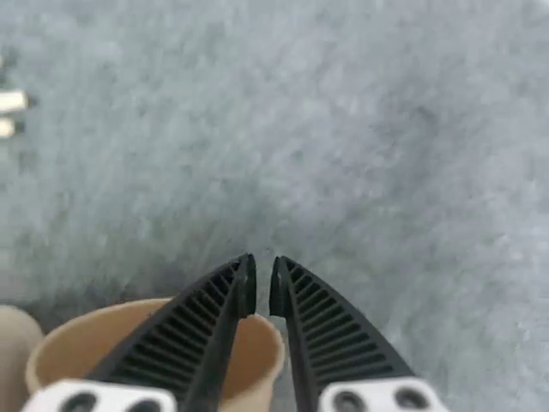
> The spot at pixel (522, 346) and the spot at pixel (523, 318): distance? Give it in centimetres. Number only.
1.5
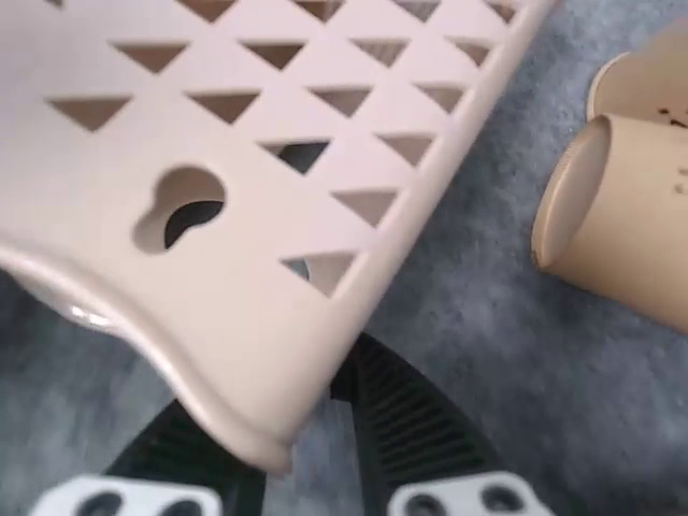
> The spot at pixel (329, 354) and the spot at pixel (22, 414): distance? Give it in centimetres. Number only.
12.0
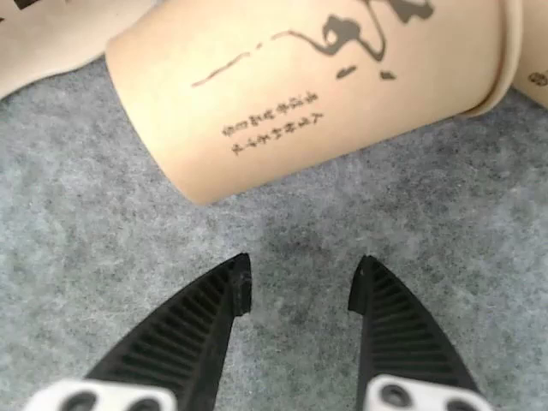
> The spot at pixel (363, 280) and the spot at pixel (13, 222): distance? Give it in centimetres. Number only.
12.5
